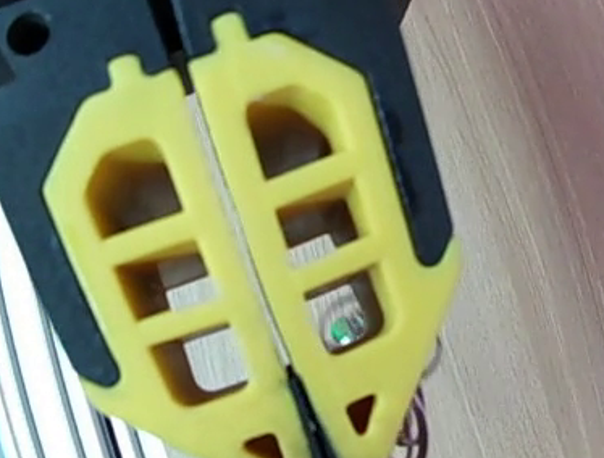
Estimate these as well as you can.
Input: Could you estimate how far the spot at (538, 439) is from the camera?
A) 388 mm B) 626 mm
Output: A
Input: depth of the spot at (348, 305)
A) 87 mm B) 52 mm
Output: A
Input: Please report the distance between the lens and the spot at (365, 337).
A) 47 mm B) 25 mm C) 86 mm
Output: C
